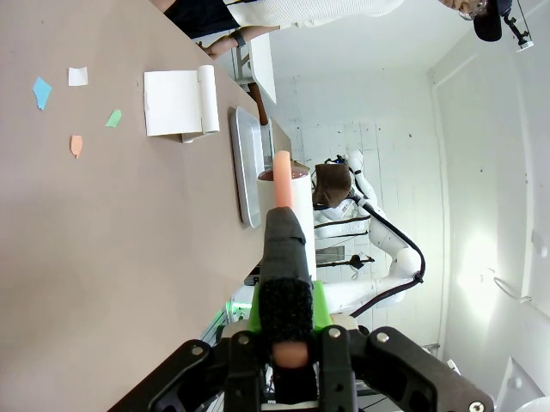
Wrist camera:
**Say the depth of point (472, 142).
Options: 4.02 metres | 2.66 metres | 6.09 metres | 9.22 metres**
2.66 metres

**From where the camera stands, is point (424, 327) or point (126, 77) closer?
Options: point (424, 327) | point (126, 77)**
point (126, 77)

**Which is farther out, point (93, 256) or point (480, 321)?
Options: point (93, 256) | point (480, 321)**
point (480, 321)

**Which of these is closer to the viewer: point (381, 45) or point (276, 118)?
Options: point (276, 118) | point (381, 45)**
point (381, 45)

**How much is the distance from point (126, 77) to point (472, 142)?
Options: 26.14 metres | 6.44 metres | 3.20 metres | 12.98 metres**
3.20 metres

